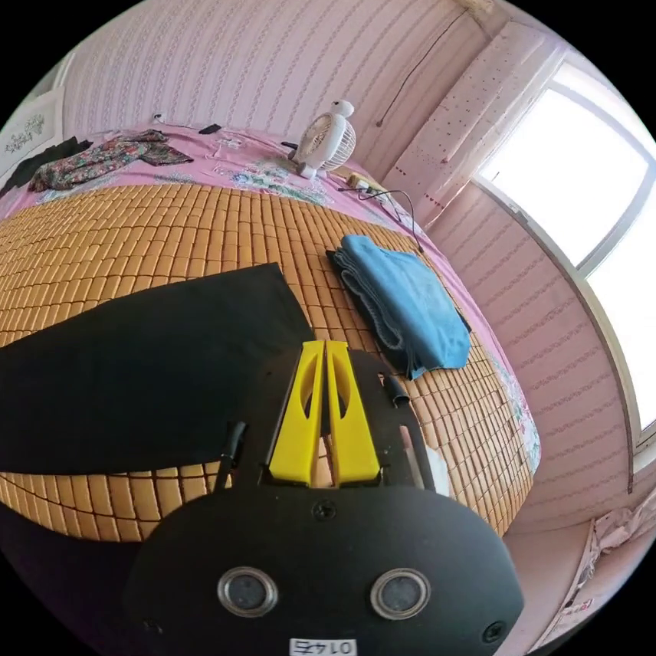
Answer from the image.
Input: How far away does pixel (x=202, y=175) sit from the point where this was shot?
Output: 383mm
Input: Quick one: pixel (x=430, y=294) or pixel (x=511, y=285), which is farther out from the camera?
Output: Pixel (x=511, y=285)
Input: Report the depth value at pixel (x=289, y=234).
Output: 358mm
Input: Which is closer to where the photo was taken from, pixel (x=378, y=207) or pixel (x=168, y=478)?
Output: Pixel (x=168, y=478)
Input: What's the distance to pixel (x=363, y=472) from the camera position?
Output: 54mm
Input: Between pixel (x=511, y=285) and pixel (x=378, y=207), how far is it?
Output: 746mm
